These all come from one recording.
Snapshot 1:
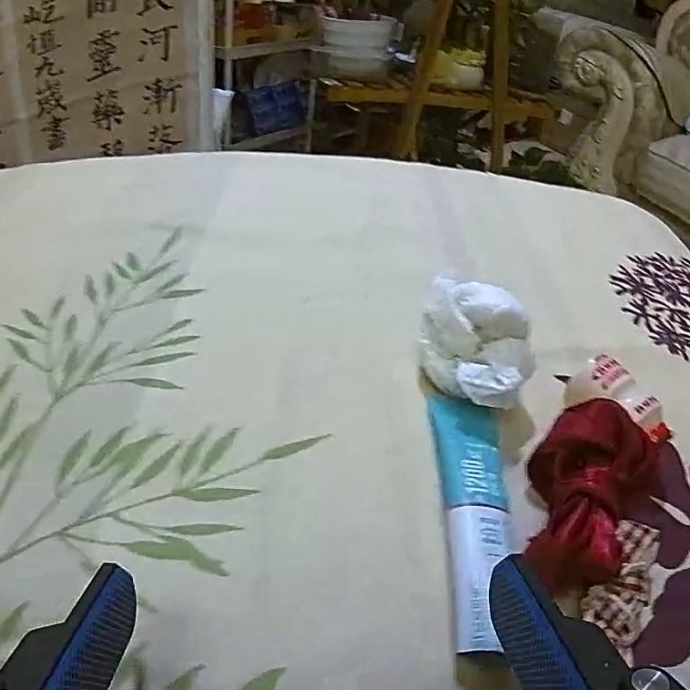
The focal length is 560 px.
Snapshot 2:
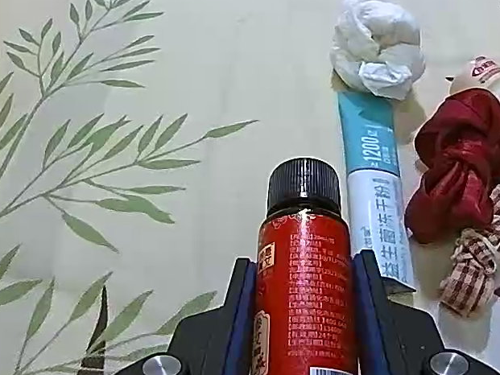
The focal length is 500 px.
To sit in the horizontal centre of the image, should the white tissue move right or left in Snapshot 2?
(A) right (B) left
(B) left

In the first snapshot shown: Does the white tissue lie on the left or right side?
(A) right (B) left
(A) right

